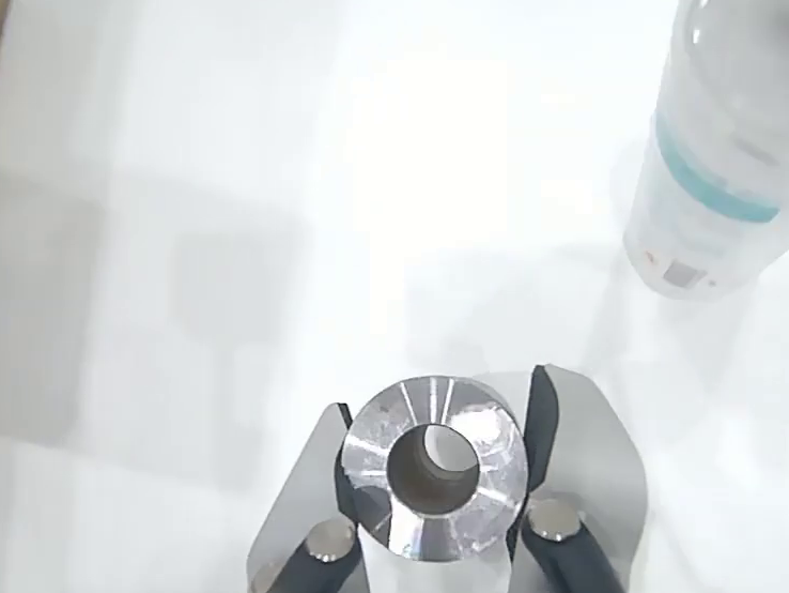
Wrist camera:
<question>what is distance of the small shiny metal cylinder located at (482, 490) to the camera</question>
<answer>9.8 cm</answer>
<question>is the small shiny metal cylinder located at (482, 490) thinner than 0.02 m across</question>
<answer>no</answer>
